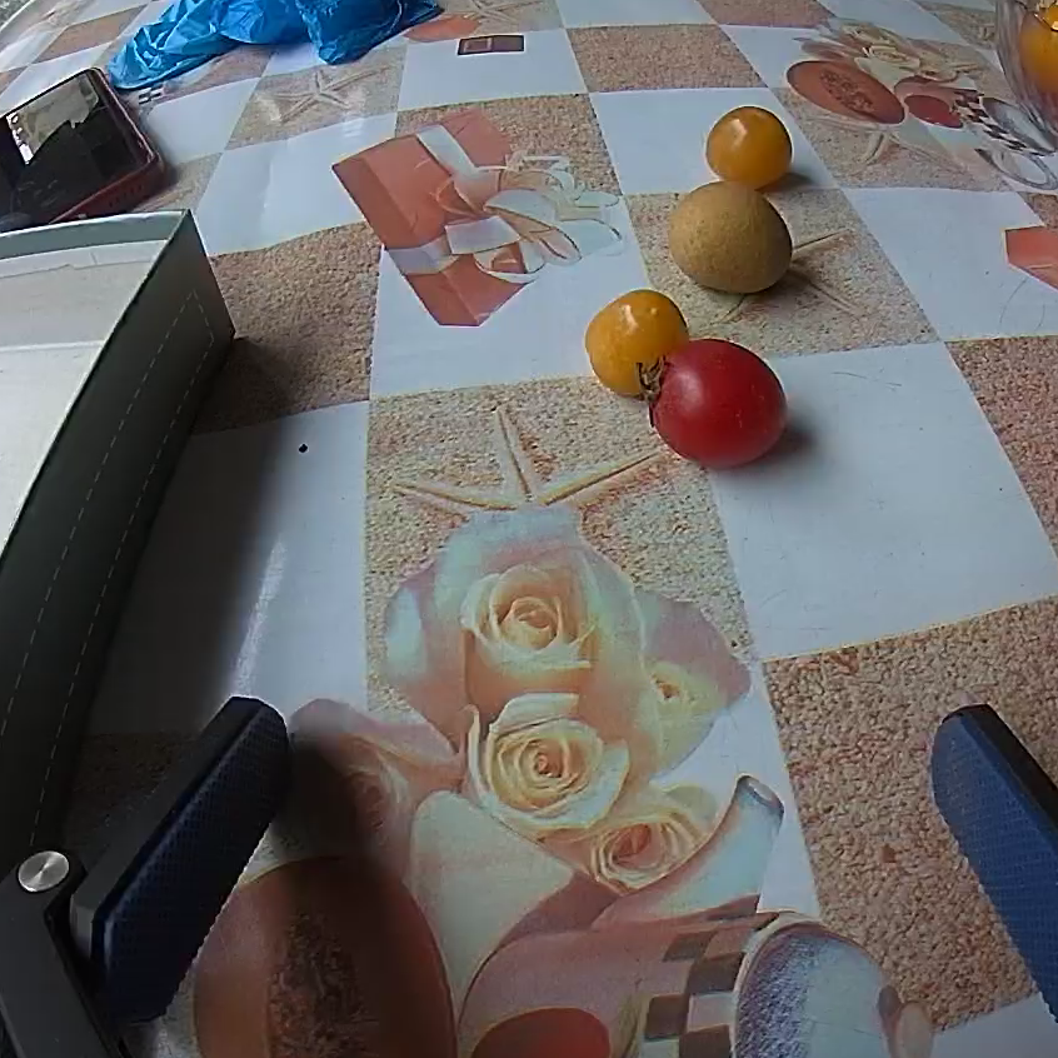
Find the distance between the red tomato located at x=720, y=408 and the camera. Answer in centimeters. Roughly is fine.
approx. 13 cm
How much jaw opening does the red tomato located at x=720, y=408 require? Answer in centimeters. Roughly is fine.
approx. 2 cm
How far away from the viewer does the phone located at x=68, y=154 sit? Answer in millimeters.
approx. 218 mm
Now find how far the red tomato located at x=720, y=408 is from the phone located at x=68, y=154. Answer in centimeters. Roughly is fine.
approx. 26 cm
